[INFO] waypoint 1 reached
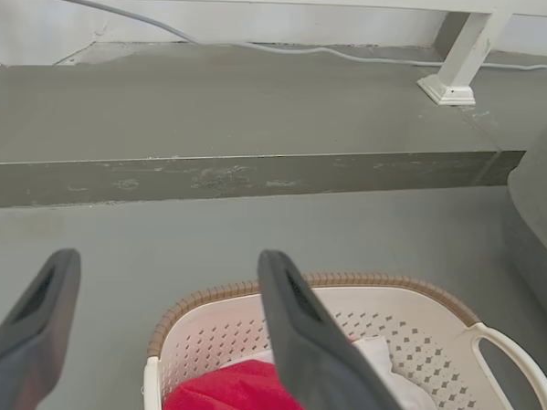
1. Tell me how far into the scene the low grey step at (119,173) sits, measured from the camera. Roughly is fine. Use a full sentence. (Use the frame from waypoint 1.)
The camera is separated from the low grey step at (119,173) by 56 centimetres.
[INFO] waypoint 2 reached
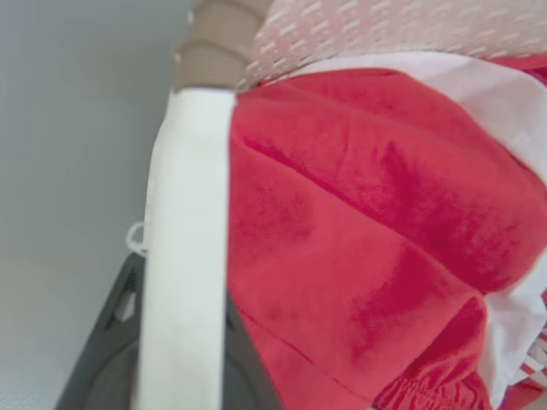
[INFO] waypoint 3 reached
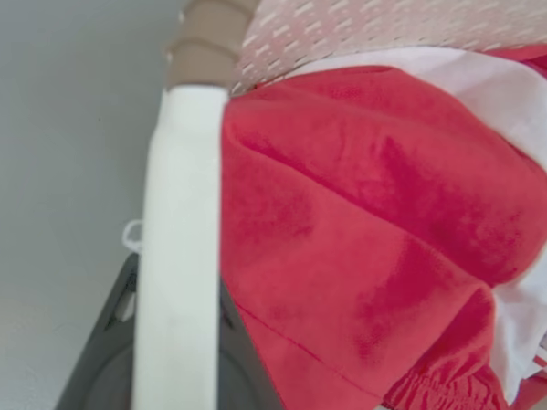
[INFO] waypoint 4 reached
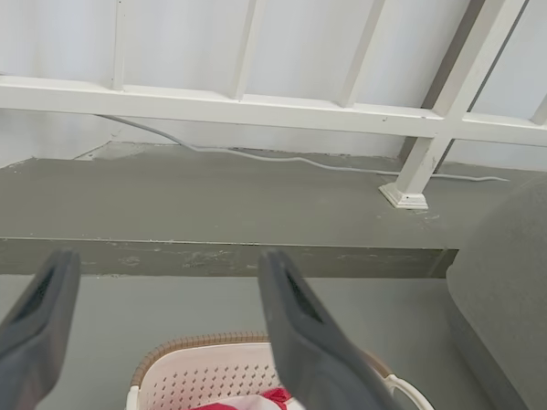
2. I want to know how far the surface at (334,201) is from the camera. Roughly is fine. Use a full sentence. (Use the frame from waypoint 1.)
The surface at (334,201) appears at a camera distance of 71 centimetres.
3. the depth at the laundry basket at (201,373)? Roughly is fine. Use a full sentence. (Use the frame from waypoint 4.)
The laundry basket at (201,373) lies at roughly 49 centimetres from the camera.
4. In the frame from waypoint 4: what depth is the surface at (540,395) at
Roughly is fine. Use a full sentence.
From where the picture was taken, the surface at (540,395) is about 56 centimetres away.
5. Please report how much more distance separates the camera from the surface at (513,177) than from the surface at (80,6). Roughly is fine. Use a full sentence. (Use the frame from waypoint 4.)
Relative to the camera, the surface at (513,177) is deeper than the surface at (80,6) by 48 centimetres.
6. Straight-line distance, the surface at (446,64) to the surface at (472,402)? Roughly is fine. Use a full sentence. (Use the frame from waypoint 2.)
The surface at (472,402) lies at a distance from the surface at (446,64) of about 13 centimetres.
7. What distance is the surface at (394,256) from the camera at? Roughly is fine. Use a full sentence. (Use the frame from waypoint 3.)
The surface at (394,256) lies at roughly 15 centimetres from the camera.
